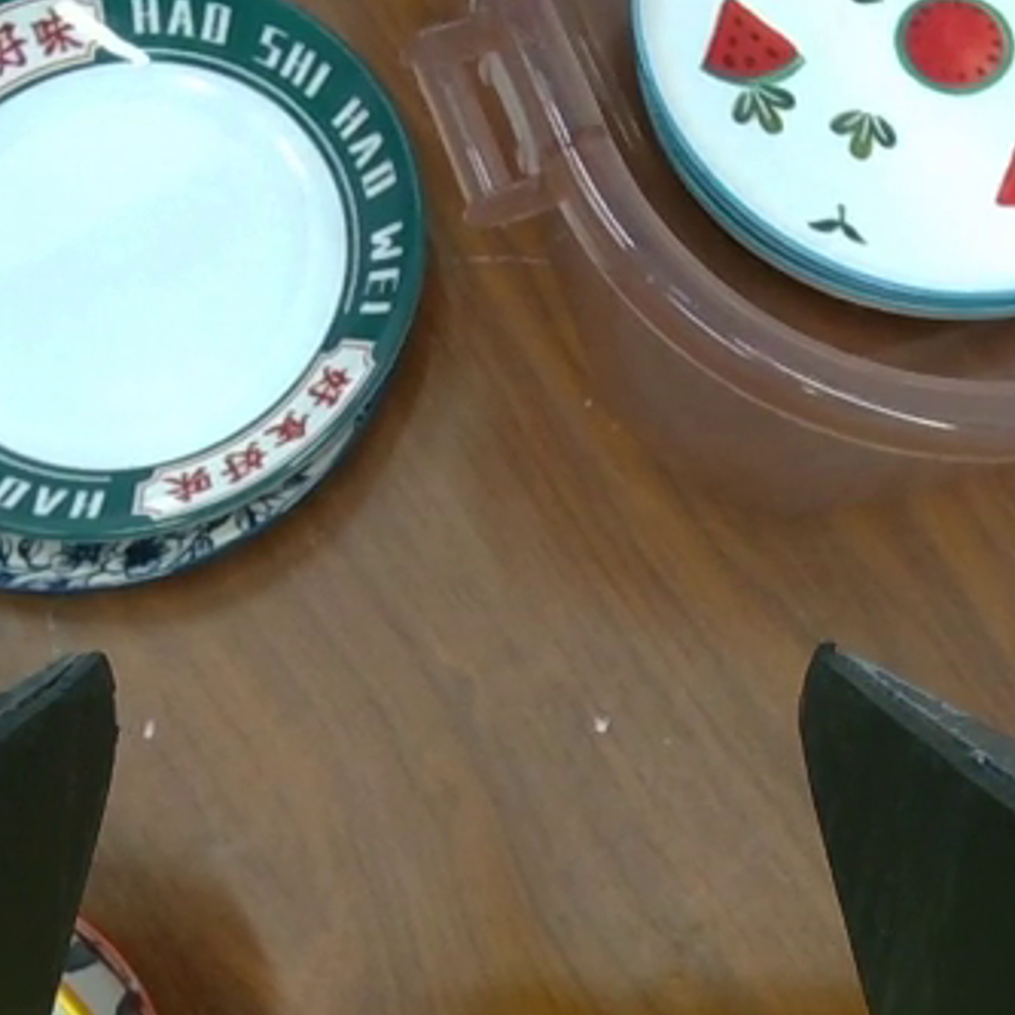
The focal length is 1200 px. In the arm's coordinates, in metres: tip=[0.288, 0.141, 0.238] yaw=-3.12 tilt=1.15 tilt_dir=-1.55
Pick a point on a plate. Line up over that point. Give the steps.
Plate: at (940, 19)
Going straight down, the gripper lands at: (459, 794)
Offset right in the picture: about 0.164 m
Offset up in the picture: about 0.258 m
Picture right, in the arm's axes = (cos(yaw), sin(yaw)) = (cos(-3.12), sin(-3.12)) = (-1.000, -0.022)
Picture up, in the arm's axes = (-sin(yaw), cos(yaw)) = (0.022, -1.000)
Move = offset right * picture right + offset up * picture up = 0.164 * (-1.000, -0.022) + 0.258 * (0.022, -1.000) = (-0.158, -0.262) m
Target = tip + move = (0.288, 0.141) + (-0.158, -0.262) = (0.130, -0.121) m
Distance to move = sqrt((-0.158)^2 + (-0.262)^2) = 0.306 m
Lined up to begin with (within 0.02 m)? 0.306 >= 0.02, so no
